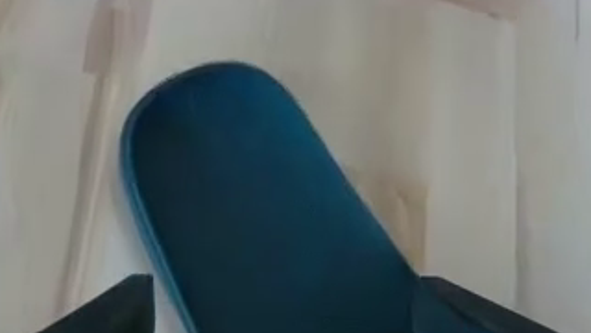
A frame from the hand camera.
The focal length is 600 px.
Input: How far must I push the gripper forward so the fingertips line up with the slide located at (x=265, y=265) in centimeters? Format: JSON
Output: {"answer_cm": 9.5}
